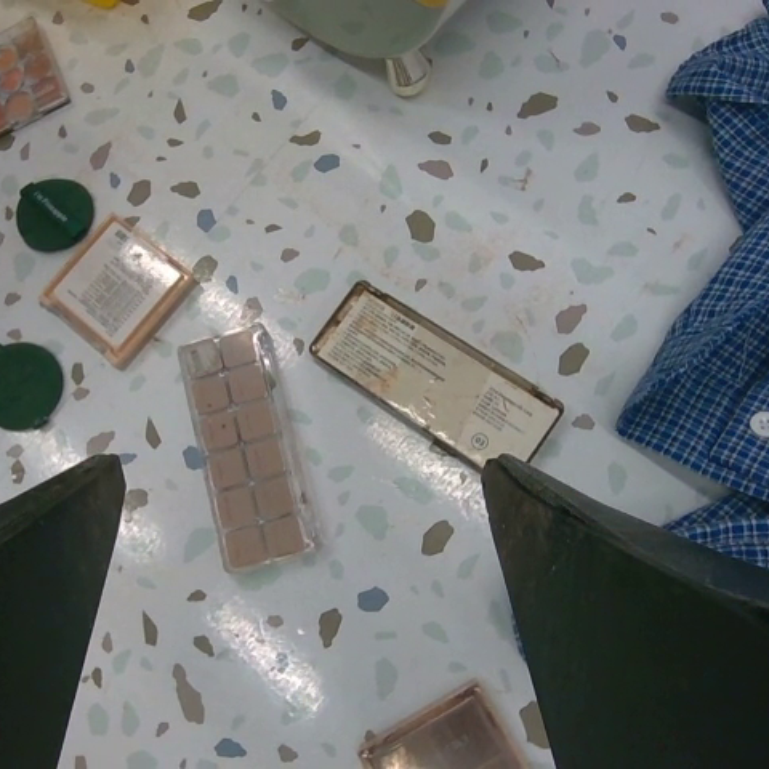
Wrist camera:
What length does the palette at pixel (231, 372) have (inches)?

~5.0in

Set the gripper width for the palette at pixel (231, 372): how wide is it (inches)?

~1.9in

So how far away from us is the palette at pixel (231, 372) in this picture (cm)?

~35.0cm

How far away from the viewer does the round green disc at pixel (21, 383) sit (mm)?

~374mm

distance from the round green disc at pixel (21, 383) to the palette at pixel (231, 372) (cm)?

~13.0cm

